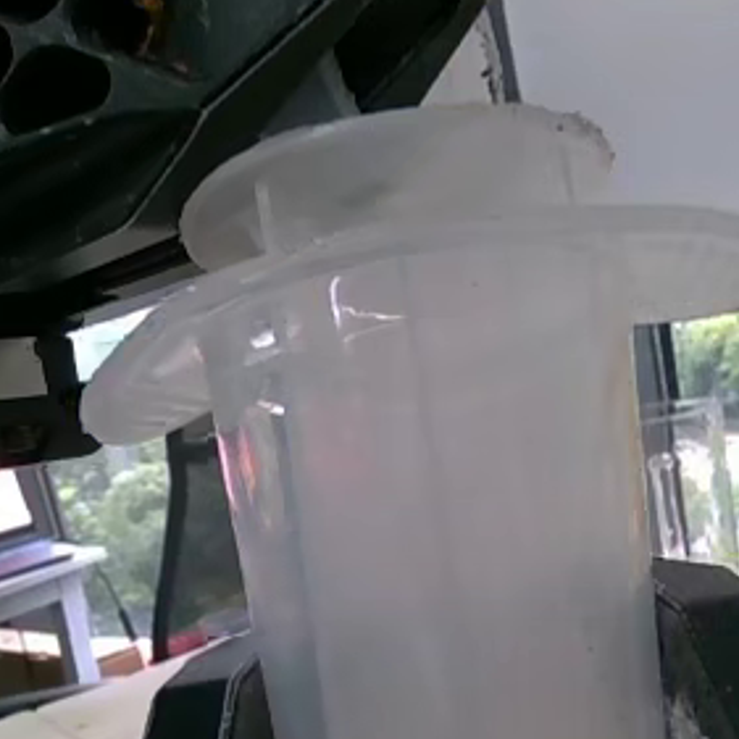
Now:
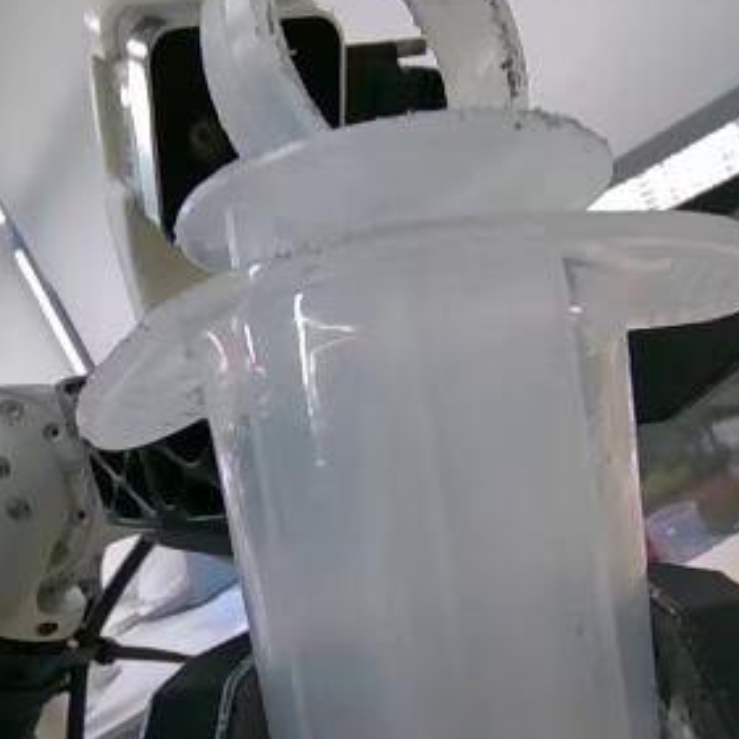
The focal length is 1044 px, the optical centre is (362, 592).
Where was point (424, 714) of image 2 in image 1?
moved
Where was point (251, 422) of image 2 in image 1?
moved
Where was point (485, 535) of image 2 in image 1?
moved
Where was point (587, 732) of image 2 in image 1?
moved
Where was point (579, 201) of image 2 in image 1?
moved
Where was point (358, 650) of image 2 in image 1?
moved
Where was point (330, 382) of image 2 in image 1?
moved
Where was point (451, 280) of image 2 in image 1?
moved
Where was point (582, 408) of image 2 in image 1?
moved
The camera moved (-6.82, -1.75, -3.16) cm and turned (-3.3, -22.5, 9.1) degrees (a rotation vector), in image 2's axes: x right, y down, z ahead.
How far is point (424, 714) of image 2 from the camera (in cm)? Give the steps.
Same point in image 1: it moved, so can't triangulate
Depth ≈ 7.8 cm
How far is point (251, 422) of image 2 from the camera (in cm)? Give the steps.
Same point in image 1: it moved, so can't triangulate
Depth ≈ 8.0 cm
